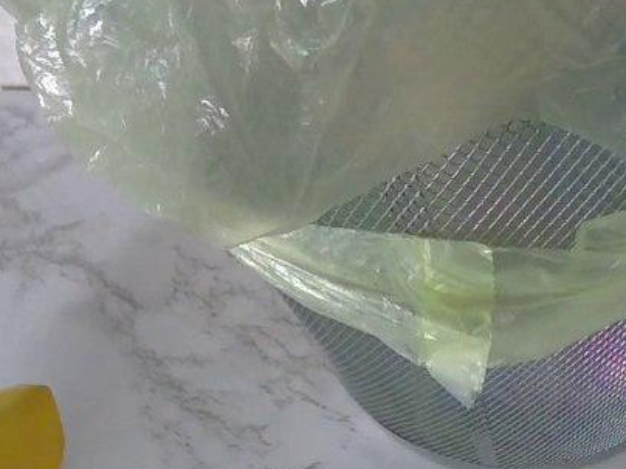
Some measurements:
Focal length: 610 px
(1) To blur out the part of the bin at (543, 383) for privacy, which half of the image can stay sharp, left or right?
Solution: Left.
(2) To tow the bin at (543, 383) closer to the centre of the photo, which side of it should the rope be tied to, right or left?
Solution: Left.
